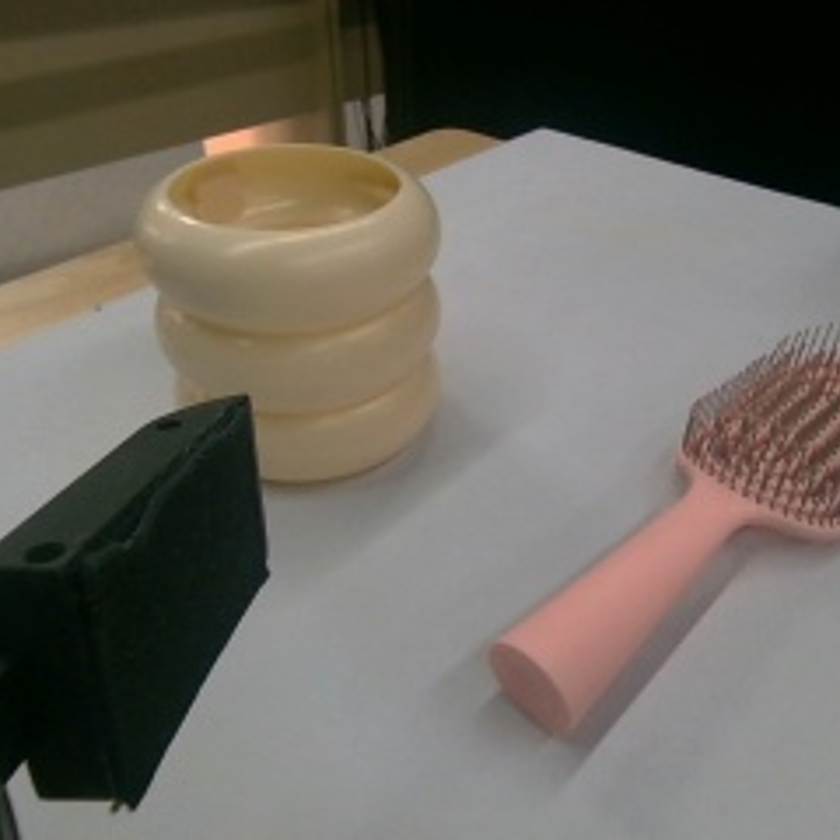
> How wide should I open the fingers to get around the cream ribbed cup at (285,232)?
0.099 m
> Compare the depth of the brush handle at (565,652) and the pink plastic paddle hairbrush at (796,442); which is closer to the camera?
the brush handle
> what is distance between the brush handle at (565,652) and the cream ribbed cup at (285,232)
0.150 m
